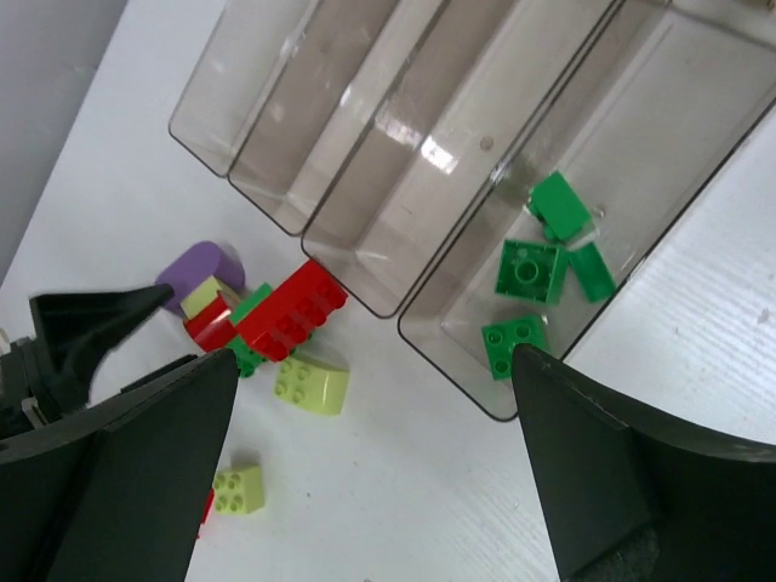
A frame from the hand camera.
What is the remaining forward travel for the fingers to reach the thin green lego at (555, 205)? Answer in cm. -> 11.2 centimeters
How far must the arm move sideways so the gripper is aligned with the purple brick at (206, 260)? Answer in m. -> 0.131 meters to the left
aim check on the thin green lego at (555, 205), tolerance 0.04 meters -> no
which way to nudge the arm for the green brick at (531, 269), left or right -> right
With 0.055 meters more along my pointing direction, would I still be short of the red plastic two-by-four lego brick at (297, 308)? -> yes
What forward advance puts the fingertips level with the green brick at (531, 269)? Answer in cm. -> 9.9 centimeters
